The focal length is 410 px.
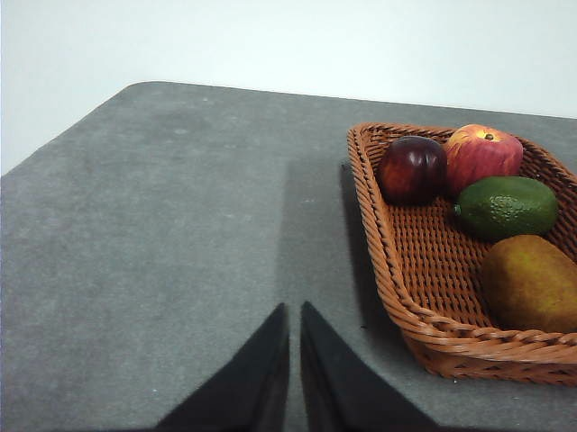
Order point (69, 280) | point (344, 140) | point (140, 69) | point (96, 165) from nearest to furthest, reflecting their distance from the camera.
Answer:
point (69, 280) → point (96, 165) → point (344, 140) → point (140, 69)

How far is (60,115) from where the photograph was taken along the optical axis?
0.73 metres

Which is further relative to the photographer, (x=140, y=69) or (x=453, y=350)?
(x=140, y=69)

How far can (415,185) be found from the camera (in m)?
0.37

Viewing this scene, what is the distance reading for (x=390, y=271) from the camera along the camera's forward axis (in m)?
0.23

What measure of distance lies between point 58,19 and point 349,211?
57.5cm

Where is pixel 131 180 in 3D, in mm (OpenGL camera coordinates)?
(-165, 36, -412)

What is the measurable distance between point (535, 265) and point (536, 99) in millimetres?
582

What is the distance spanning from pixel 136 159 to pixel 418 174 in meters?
0.30

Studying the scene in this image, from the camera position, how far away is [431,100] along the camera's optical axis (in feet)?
2.35

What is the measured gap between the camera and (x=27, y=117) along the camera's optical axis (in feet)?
2.38

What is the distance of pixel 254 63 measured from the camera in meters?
0.68

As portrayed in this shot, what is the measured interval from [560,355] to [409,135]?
11.03 inches

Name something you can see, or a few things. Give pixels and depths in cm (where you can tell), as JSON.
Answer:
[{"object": "golden fruit", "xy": [532, 283], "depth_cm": 24.7}, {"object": "brown wicker basket", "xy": [406, 271]}, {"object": "dark purple fruit", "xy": [412, 167], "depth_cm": 36.2}]

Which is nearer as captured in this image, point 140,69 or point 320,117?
point 320,117

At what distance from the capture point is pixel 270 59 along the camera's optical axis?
0.68m

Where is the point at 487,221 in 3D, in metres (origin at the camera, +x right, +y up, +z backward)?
(0.155, -0.004, -0.331)

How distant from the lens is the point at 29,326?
0.825 feet
